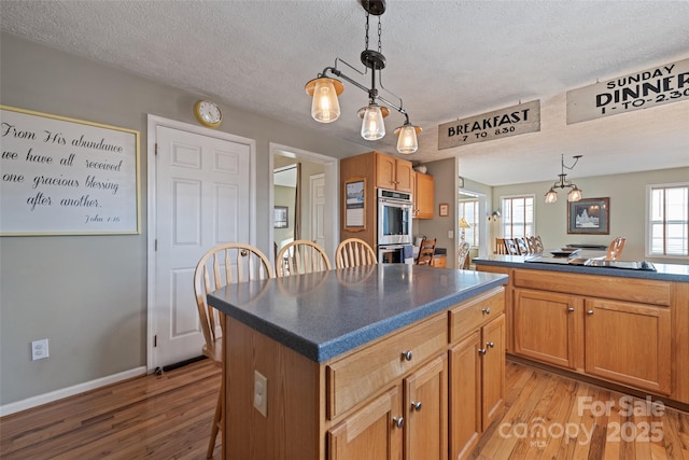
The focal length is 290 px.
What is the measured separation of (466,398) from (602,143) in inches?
182

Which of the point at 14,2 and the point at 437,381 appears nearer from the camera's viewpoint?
the point at 437,381

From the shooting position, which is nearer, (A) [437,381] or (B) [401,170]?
(A) [437,381]

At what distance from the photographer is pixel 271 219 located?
3.11 metres

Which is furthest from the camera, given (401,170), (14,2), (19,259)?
(401,170)

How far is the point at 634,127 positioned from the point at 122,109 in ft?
17.2

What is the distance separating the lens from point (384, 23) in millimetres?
1665

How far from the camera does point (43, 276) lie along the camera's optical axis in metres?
1.89

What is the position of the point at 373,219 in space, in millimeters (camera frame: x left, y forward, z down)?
(-346, 3529, -131)

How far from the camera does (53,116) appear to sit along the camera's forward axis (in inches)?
75.1

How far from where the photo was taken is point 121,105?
7.15 ft

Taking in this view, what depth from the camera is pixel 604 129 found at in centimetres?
351

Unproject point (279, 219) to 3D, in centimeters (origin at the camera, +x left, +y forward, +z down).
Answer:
(160, 715, -26)

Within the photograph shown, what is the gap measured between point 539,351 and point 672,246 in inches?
253

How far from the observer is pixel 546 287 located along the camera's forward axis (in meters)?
2.18

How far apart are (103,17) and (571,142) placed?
512 cm

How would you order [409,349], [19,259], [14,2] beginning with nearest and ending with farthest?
[409,349]
[14,2]
[19,259]

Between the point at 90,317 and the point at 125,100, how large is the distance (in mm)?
1606

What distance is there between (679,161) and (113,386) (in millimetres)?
8626

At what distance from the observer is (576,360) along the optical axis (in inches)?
81.7

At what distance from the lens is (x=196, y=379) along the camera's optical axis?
7.29ft

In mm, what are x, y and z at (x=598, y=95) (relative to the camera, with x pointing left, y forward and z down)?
(-1875, 2150, -995)
